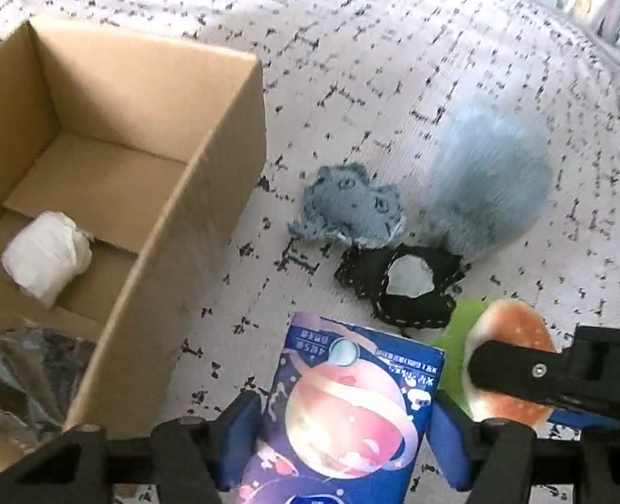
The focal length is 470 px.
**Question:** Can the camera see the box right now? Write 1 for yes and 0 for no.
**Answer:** 1

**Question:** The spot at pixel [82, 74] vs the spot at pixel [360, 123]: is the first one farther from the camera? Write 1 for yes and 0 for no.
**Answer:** 0

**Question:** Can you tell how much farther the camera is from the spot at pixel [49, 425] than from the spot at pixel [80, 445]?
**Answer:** About 6.7 cm further away.

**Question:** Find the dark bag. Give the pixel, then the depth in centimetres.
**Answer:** [18, 377], 15.5 cm

